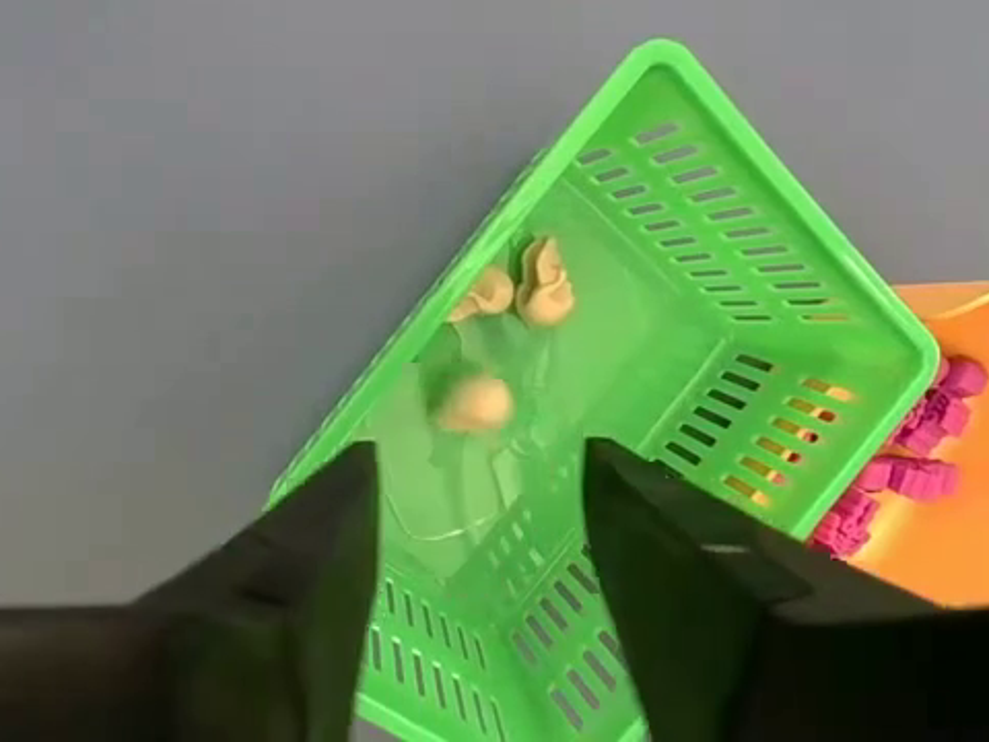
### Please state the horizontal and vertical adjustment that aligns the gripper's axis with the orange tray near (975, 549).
It's 17.4 cm to the right and 7.7 cm down in the gripper's frame.

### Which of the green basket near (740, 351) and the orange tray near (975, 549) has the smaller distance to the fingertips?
I'd say the green basket.

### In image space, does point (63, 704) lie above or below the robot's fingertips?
In the photo, point (63, 704) is below the robot's fingertips.

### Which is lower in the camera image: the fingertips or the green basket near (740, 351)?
In the camera image, the fingertips appear lower than the green basket near (740, 351).

